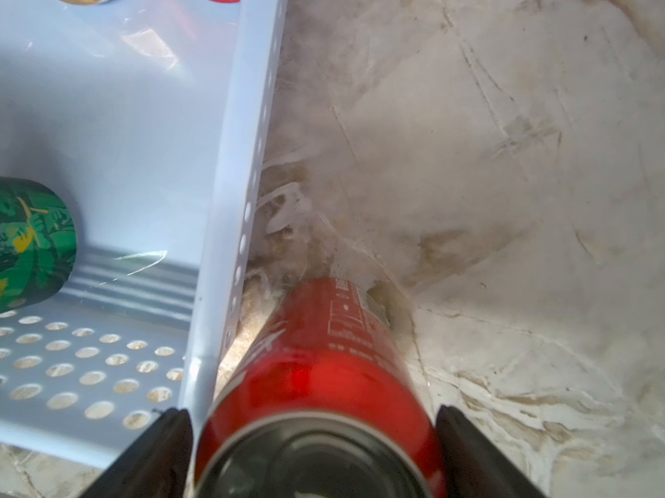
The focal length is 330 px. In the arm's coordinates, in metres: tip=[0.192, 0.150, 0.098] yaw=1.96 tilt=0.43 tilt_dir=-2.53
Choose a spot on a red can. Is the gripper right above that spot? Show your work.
Red can: pixel (318, 449)
Where the gripper would land: (315, 424)
Error right in the picture ≈ 0.003 m
Error up in the picture ≈ 0.010 m, after correcting for the viewing angle (in raw pixels, the point is below the landing spot)
Picture right, in the arm's axes = (cos(yaw), sin(yaw)) = (cos(1.96), sin(1.96)) = (-0.379, 0.925)
Picture up, in the arm's axes = (-sin(yaw), cos(yaw)) = (-0.925, -0.379)
Move = error right * picture right + error up * picture up = 0.003 * (-0.379, 0.925) + 0.010 * (-0.925, -0.379) = (-0.010, -0.001) m
Target = tip + move = (0.192, 0.150) + (-0.010, -0.001) = (0.182, 0.149) m
Distance to move = sqrt((-0.010)^2 + (-0.001)^2) = 0.010 m
Lined up (within 0.02 m)? 0.010 < 0.02, so yes
